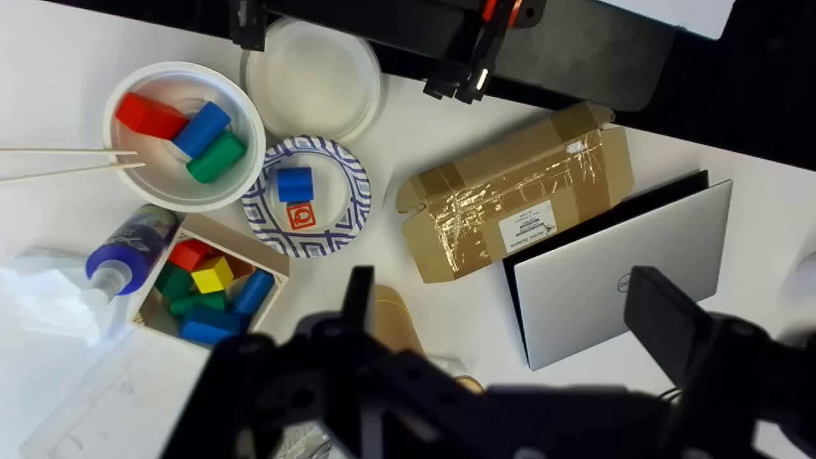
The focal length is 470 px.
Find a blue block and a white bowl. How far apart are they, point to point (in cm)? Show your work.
Blue block: pixel (208, 123), depth: about 50.1 cm
White bowl: pixel (180, 83), depth: about 49.5 cm
Gap across the image: about 4.9 cm
Depth gap = 50.1 - 49.5 = 0.6 cm
Total distance = sqrt(gap across the image^2 + depth gap^2) = sqrt(4.9^2 + 0.6^2) = 4.9 cm
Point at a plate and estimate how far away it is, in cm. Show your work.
Location: (341, 204)
Edge pixels: (281, 252), (339, 145)
Apparent span = sqrt((339 - 281)^2 + (252 - 145)^2) = 122 px
Physical span: about 14.9 cm
Distance = focal length * physical span / apparent span = 470 * 14.9 / 122 = 57.4 cm
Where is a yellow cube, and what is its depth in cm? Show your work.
Location: (213, 276)
Edge pixels: (205, 260), (219, 290)
Apparent span = sqrt((219 - 205)^2 + (290 - 260)^2) = 33 px
Physical span: about 3.8 cm
Distance = focal length * physical span / apparent span = 470 * 3.8 / 33 = 54.1 cm
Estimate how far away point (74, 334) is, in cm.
57.1
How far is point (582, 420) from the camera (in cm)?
8.8
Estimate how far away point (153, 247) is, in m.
0.469
